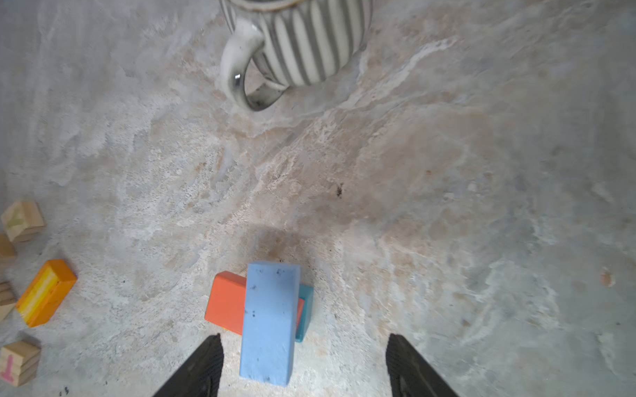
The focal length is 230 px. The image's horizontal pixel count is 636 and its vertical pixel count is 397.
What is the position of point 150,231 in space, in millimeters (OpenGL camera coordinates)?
(-158, -29, -209)

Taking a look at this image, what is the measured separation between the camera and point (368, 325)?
0.174m

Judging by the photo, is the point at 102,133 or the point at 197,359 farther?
the point at 102,133

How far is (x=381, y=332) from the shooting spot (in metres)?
0.173

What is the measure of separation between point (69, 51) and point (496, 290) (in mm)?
447

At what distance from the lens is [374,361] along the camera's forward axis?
171 millimetres

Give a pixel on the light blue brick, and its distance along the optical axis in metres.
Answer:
(270, 323), 0.124 metres

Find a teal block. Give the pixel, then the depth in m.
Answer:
(306, 308), 0.163 m

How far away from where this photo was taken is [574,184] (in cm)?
16.8

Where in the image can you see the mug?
(298, 34)

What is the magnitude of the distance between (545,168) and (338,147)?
0.459 ft

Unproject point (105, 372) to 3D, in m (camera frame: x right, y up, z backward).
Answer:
(-0.205, -0.156, -0.200)

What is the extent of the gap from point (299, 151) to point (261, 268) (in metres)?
0.102

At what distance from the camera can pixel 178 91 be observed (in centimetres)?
22.0

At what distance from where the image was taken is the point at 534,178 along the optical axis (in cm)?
17.1

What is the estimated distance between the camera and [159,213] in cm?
20.9

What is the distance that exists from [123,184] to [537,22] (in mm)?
357

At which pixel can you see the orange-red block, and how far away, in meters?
[225, 302], 0.144 meters

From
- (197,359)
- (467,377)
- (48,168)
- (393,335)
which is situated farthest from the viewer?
(48,168)

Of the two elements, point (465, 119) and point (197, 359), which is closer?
point (197, 359)

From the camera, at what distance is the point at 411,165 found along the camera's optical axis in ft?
0.601
